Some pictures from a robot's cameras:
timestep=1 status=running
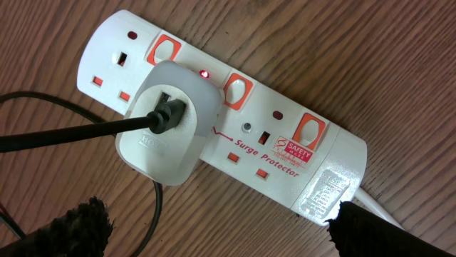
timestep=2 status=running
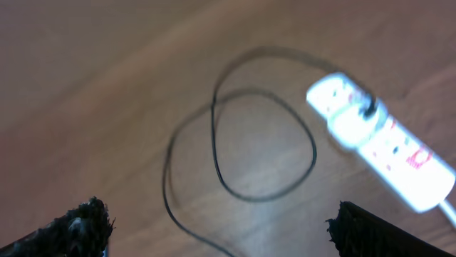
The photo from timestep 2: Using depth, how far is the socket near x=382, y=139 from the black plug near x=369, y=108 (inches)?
2.0
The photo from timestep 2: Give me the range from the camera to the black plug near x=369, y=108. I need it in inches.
11.4
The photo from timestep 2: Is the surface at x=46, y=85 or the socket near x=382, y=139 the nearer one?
socket near x=382, y=139
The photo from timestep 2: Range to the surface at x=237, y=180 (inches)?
14.7
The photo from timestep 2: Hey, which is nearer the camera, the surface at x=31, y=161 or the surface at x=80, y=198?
surface at x=80, y=198
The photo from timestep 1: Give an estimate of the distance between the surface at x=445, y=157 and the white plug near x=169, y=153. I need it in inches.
7.6
